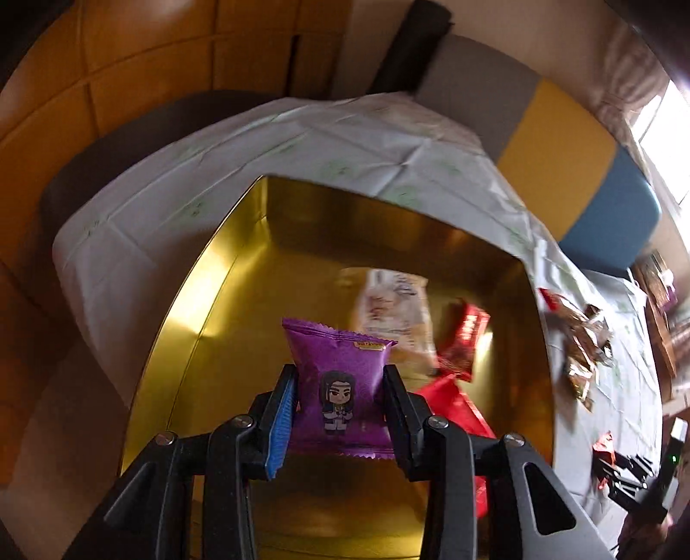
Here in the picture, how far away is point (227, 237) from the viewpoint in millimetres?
181

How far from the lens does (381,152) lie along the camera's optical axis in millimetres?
364

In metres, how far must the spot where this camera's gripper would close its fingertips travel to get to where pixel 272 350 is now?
0.070

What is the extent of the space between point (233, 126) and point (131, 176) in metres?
0.191

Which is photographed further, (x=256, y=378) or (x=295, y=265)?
(x=295, y=265)

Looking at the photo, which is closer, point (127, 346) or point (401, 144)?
point (127, 346)

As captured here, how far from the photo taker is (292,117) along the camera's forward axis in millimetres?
389

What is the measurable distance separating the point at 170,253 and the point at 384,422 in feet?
0.740

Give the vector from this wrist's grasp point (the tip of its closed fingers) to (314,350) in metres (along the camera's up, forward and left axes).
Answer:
(0.013, -0.017, 0.010)

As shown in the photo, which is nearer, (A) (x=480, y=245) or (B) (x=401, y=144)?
(A) (x=480, y=245)

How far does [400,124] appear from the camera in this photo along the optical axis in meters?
0.475

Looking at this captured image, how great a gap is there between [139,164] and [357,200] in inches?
13.16

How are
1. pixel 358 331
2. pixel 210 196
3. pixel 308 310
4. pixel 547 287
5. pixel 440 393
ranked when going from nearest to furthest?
pixel 440 393
pixel 358 331
pixel 308 310
pixel 210 196
pixel 547 287

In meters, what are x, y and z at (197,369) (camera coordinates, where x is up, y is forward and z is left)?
(-0.048, 0.163, 0.099)

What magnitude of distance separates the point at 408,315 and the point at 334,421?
0.366ft

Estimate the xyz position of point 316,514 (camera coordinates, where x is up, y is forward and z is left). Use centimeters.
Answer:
(-13.8, 13.0, 1.4)

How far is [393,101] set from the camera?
1.998ft

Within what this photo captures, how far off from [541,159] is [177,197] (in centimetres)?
103.2

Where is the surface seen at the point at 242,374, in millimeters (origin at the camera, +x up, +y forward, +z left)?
(-50, 169, 66)

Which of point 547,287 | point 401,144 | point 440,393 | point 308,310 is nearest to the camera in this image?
point 440,393

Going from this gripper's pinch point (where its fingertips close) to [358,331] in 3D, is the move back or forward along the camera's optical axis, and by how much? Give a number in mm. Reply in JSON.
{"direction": "forward", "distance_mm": 49}

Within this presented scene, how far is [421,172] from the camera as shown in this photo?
0.355 m

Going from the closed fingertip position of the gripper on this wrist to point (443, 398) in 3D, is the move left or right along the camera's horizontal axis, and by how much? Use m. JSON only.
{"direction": "right", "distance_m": 0.067}

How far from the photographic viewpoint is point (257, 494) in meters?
0.130

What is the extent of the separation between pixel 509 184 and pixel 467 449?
1000 mm

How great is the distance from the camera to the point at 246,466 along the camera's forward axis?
62 mm

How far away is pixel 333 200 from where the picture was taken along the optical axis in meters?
0.220
